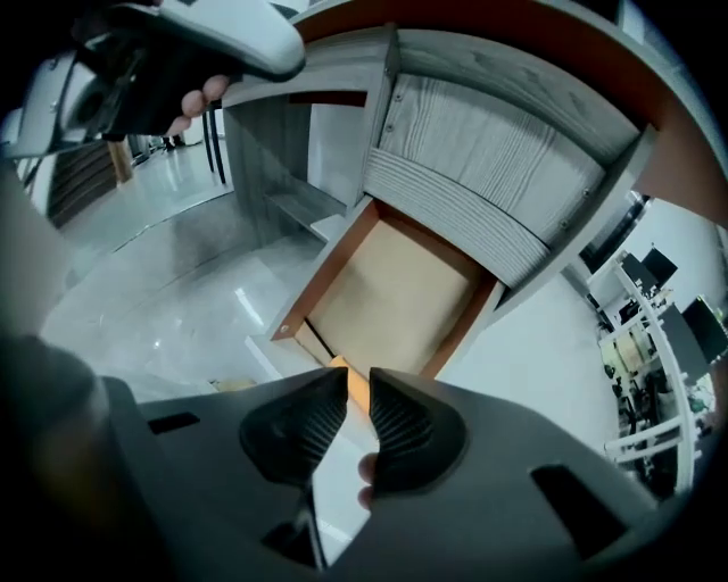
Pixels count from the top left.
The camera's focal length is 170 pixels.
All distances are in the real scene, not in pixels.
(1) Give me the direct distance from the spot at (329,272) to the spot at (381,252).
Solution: Around 8.0cm.
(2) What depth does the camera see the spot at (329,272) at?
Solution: It's about 23.2cm away.
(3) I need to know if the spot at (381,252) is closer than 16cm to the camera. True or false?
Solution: False.
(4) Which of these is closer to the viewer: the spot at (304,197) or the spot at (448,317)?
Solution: The spot at (448,317).
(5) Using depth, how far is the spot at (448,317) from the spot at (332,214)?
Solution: They're about 53.4cm apart.
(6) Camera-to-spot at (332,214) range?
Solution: About 59.0cm.
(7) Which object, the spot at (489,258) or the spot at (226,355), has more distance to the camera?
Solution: The spot at (226,355), by depth.
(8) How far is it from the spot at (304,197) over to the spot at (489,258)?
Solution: They're about 70.2cm apart.
